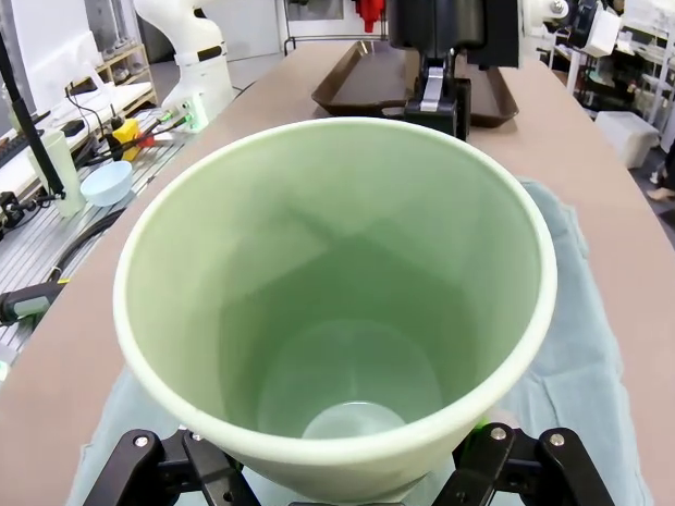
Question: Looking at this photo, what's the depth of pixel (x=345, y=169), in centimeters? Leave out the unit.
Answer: 11.9

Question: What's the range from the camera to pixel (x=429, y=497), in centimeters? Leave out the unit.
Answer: 17.2

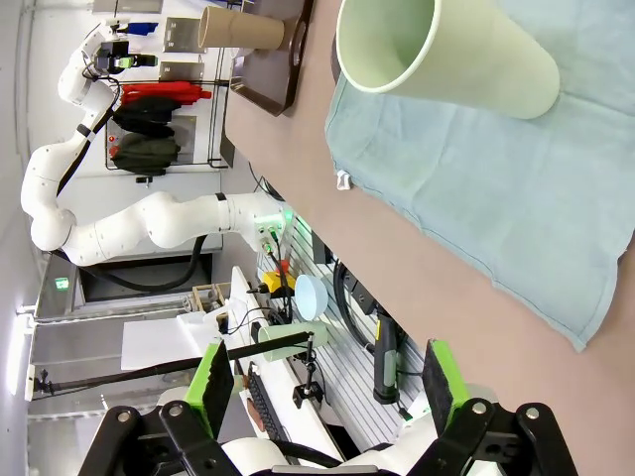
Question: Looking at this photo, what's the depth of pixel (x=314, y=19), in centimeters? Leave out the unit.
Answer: 52.4

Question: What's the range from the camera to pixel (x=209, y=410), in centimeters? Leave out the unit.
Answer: 10.6

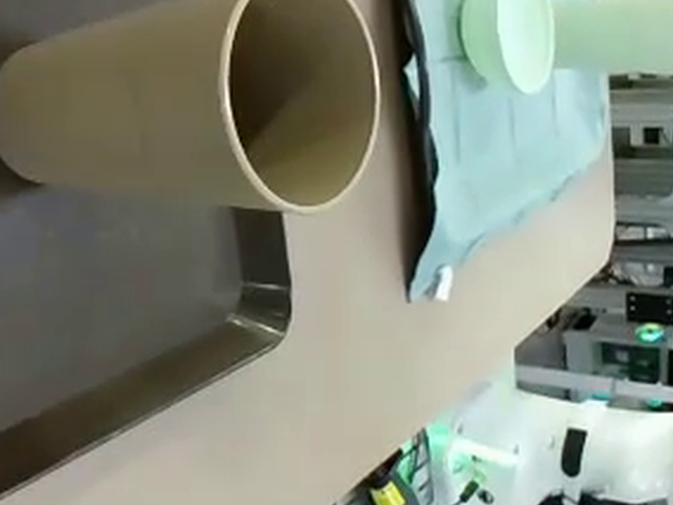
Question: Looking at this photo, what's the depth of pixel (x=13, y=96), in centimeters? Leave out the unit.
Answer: 37.0

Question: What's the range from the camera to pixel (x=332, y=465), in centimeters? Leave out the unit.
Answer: 72.0

